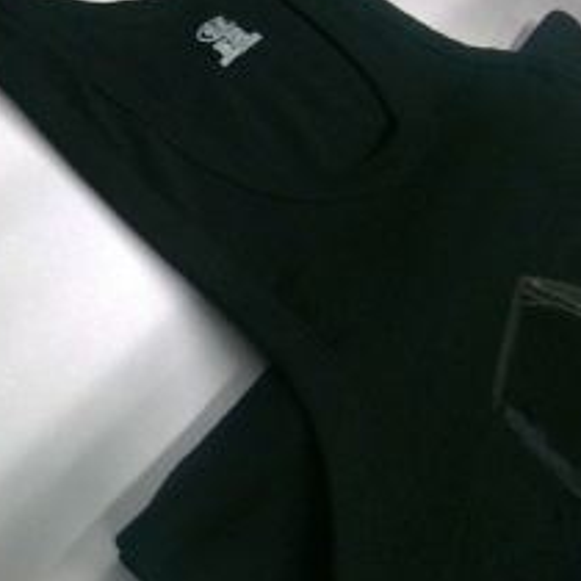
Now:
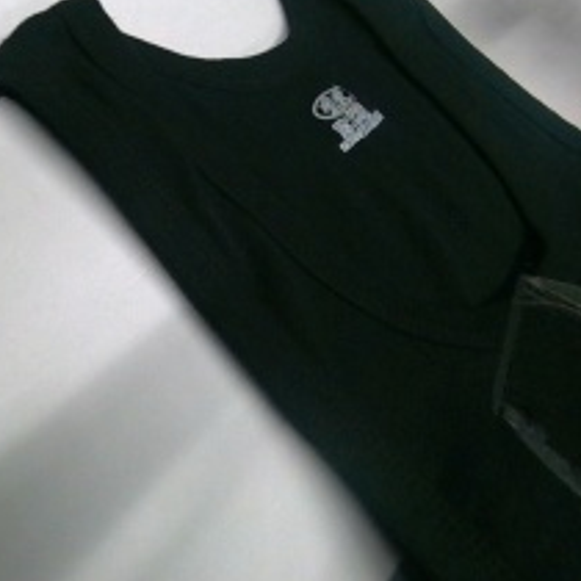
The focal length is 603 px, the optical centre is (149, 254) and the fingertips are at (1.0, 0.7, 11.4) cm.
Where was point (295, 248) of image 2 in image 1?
[174, 137]
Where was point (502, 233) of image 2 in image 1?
[364, 120]
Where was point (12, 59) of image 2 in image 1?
out of view
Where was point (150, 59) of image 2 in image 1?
[54, 5]
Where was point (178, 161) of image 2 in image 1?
[75, 79]
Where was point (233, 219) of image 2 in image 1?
[121, 119]
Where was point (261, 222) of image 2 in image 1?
[145, 120]
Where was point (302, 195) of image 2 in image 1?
[183, 99]
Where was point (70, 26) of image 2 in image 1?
out of view
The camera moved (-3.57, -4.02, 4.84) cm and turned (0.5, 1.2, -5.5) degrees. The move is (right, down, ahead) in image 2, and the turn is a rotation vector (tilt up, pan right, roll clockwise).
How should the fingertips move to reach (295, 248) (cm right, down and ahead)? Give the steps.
In image 1: (174, 137)
Lens distortion: small
With the camera's turn undone = (174, 137) rotated by (-0.5, -1.2, 5.5) degrees = (172, 145)
Disparity in x = 172 - 295 = -123 px
Pixels from centre = 172 - 149 = 23 px
Depth = (focal length * move right - pixels from centre * move ahead) / disparity = (603 * (-3.57) - 23 * 4.84) / (-123) = (-2152.71 - 111.32) / (-123) = -2264.03 / (-123) = 18.4 cm
Right of the camera = (x - centre x) * depth / focal length = (295 - 149) * 18.4 / 603 = 4.5 cm
Down from the camera = (y - centre y) * depth / focal length = (248 - 254) * 18.4 / 603 = -0.2 cm
From the fingertips = (right, down, depth) - fingertips = (4.5, -0.2, 18.4) - (1.0, 0.7, 11.4) = (3.5, -0.9, 7.0) cm
Would the fingertips close on that exact spot? no
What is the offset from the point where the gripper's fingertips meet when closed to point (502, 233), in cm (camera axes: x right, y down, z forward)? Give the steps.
In image 1: (364, 120)
Lens distortion: small
With the camera's turn undone = (364, 120) rotated by (-0.5, -1.2, 5.5) degrees = (361, 147)
Disparity in x = 361 - 502 = -141 px
Pixels from centre = 361 - 149 = 212 px
Depth = (focal length * move right - pixels from centre * move ahead) / disparity = (603 * (-3.57) - 212 * 4.84) / (-141) = (-2152.71 - 1026.08) / (-141) = -3178.79 / (-141) = 22.5 cm
Right of the camera = (x - centre x) * depth / focal length = (502 - 149) * 22.5 / 603 = 13.2 cm
Down from the camera = (y - centre y) * depth / focal length = (233 - 254) * 22.5 / 603 = -0.8 cm
From the fingertips = (right, down, depth) - fingertips = (13.2, -0.8, 22.5) - (1.0, 0.7, 11.4) = (12.2, -1.5, 11.1) cm
Would the fingertips close on that exact spot? no
